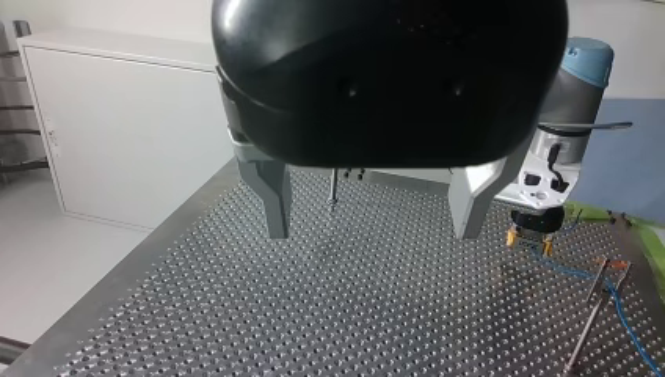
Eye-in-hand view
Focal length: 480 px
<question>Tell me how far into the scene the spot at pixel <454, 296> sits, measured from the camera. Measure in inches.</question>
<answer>27.5in</answer>
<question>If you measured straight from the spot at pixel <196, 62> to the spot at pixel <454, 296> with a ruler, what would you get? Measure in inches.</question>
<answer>46.7in</answer>
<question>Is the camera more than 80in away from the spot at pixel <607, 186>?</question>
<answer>Nope</answer>
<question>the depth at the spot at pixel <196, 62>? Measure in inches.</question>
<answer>60.0in</answer>
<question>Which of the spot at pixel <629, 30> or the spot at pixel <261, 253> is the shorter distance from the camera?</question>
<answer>The spot at pixel <261, 253></answer>
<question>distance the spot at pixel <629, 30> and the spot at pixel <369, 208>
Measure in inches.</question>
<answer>37.2in</answer>
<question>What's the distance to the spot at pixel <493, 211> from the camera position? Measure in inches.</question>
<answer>36.3in</answer>
